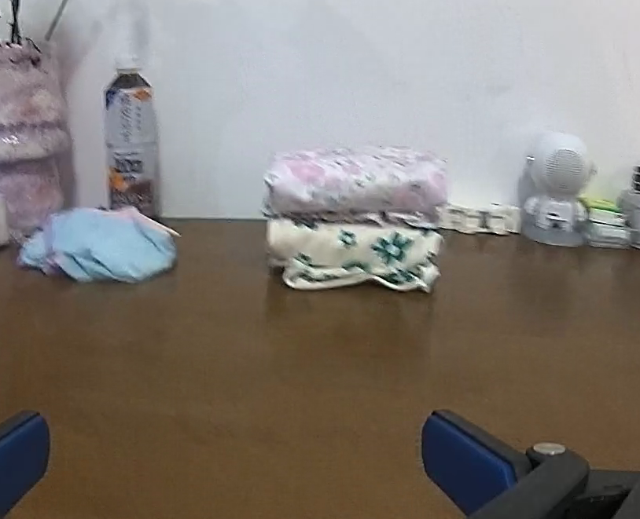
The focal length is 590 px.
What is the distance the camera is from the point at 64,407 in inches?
12.72

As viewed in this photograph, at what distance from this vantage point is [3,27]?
64.3 cm

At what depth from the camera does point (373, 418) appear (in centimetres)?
33.1

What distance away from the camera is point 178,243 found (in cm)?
64.0

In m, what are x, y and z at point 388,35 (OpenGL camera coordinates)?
(0.090, 0.276, -0.689)

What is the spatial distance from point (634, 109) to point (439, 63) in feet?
0.920

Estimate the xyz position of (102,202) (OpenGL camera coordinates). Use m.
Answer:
(-0.299, 0.080, -0.772)

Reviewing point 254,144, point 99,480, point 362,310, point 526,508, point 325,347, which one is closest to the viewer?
point 526,508

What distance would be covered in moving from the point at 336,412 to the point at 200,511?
112 millimetres

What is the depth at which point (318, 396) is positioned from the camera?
354mm

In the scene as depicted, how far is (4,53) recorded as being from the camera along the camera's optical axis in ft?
1.942

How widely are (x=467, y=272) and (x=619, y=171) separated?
326 millimetres

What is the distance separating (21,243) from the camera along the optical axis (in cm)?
62.9

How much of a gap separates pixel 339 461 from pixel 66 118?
644mm

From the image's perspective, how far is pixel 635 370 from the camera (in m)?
0.386

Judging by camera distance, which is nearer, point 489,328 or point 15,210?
point 489,328

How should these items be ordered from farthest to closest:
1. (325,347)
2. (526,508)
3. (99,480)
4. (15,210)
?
(15,210) > (325,347) > (99,480) > (526,508)

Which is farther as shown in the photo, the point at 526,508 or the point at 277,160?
the point at 277,160

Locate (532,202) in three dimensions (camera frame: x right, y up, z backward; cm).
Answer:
(26.8, 7.1, -70.2)

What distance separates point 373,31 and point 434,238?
31.1cm

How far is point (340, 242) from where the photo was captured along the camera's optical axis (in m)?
0.521

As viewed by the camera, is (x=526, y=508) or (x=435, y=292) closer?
(x=526, y=508)

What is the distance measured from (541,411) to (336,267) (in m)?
0.242
